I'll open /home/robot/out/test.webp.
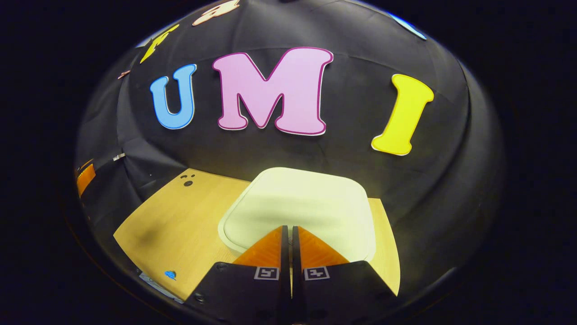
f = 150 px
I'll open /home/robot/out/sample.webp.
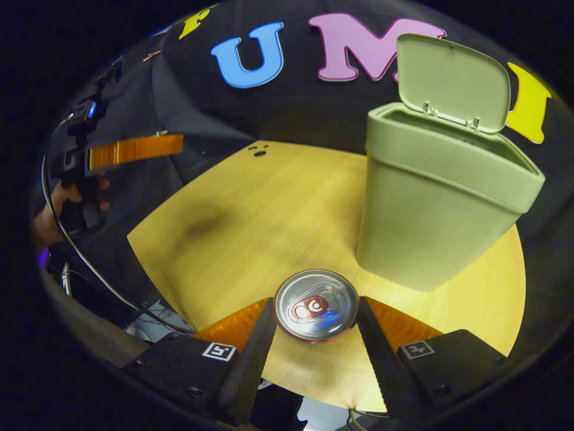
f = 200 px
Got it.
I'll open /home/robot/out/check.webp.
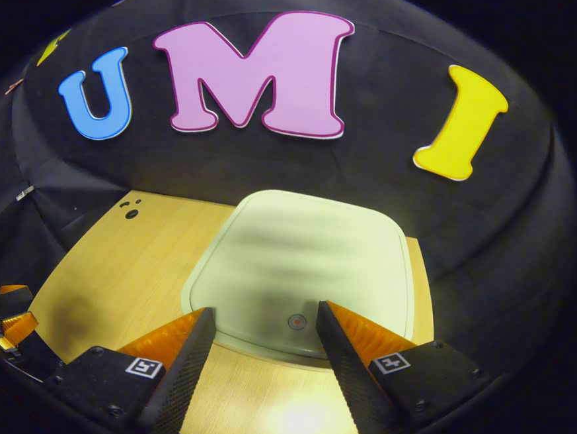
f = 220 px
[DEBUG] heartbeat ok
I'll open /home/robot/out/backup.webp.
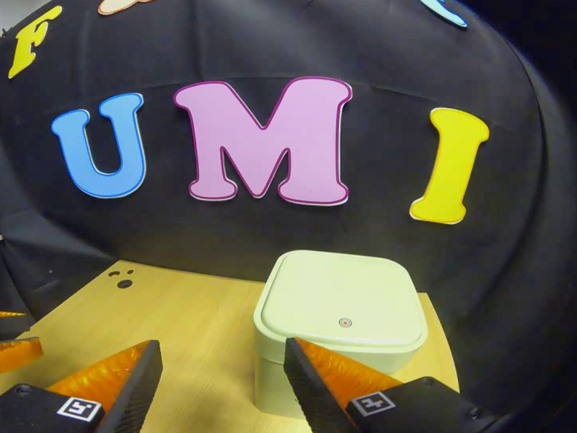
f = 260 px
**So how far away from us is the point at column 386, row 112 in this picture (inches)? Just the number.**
17.1

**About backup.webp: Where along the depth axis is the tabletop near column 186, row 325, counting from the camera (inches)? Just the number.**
20.6

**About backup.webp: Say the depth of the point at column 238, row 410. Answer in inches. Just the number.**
12.3

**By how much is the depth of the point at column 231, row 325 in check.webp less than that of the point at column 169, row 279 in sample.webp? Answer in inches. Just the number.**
8.2

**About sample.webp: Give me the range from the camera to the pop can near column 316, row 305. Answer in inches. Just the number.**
4.8

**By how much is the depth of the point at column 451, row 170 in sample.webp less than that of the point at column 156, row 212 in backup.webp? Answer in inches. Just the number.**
19.3

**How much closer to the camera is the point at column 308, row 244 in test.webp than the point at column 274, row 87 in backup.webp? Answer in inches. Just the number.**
12.9

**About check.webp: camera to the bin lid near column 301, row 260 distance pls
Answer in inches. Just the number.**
7.6

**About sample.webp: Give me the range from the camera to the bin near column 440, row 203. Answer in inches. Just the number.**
5.3

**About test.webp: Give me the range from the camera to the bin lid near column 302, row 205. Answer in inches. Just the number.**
8.2

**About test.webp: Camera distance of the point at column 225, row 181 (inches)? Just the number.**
26.3

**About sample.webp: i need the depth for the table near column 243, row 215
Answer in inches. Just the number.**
18.2

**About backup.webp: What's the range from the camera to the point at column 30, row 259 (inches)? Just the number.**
22.2

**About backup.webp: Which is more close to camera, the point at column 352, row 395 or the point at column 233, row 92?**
point at column 352, row 395

